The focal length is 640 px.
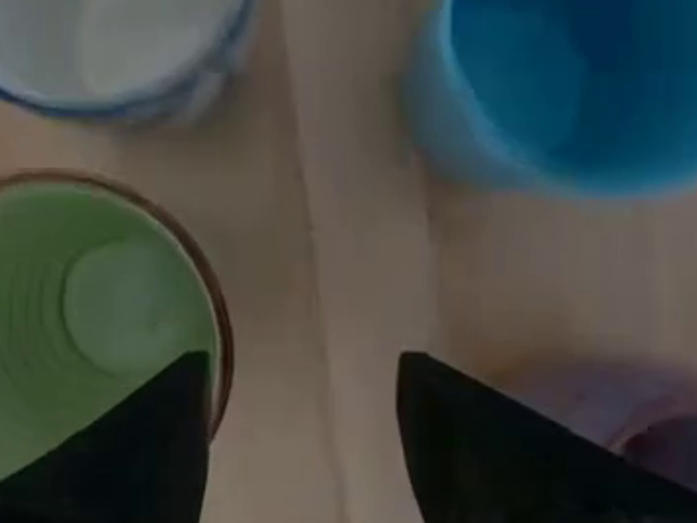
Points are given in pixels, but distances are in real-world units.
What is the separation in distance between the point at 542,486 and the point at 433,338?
201 millimetres

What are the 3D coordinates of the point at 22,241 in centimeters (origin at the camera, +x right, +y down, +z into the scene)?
(-9.6, -0.6, 17.8)

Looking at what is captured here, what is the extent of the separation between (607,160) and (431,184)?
70 millimetres

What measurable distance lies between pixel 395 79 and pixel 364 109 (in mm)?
17

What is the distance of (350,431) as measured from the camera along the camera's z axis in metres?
0.265

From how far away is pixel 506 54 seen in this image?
25.9 centimetres

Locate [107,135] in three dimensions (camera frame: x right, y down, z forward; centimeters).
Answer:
(-9.6, -5.1, 24.5)

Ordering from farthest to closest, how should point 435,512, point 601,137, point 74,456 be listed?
1. point 601,137
2. point 435,512
3. point 74,456

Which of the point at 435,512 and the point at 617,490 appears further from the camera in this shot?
the point at 435,512

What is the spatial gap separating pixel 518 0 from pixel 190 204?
14.6 cm

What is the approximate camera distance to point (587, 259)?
0.899 feet

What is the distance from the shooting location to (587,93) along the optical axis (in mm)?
259

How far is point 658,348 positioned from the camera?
28.0 centimetres

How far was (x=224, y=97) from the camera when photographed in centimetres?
25.0

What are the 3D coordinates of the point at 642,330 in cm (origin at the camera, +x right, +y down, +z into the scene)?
(11.8, 2.8, 27.9)

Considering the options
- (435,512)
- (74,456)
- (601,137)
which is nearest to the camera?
(74,456)

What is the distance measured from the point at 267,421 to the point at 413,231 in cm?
9.8

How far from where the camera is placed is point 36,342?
8.39 inches

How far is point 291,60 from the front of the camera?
0.253 metres

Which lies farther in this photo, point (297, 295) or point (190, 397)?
point (297, 295)

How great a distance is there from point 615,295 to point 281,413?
5.68 inches

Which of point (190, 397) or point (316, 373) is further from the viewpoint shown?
point (316, 373)

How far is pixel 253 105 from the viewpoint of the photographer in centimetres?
25.2
